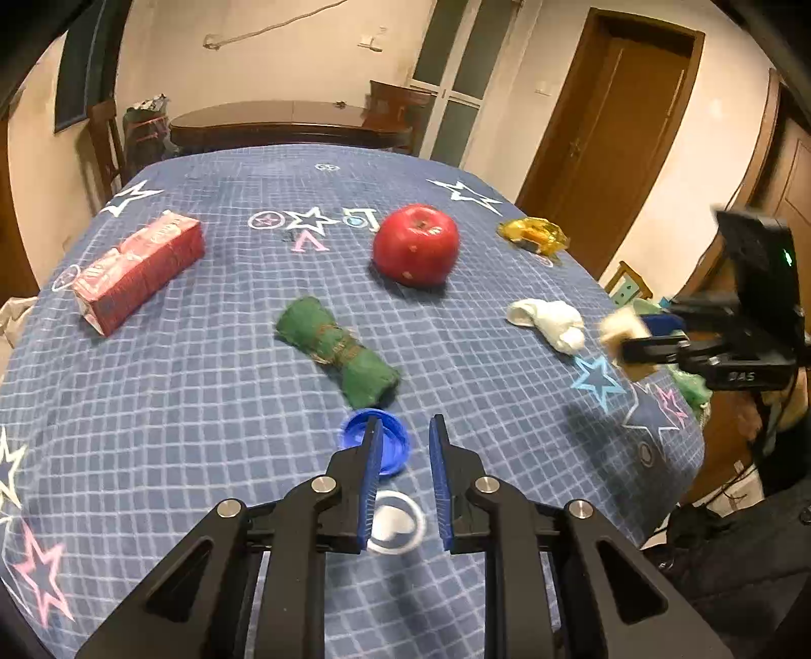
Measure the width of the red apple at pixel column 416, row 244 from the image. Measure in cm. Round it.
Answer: around 8 cm
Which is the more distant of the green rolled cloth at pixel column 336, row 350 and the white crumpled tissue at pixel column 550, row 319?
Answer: the white crumpled tissue
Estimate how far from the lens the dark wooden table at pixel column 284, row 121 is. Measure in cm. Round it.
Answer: around 78 cm
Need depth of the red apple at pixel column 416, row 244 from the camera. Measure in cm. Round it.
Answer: around 26 cm
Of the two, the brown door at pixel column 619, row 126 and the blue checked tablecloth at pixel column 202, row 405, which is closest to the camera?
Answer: the blue checked tablecloth
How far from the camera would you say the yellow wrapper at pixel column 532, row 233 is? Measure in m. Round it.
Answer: around 0.43 m
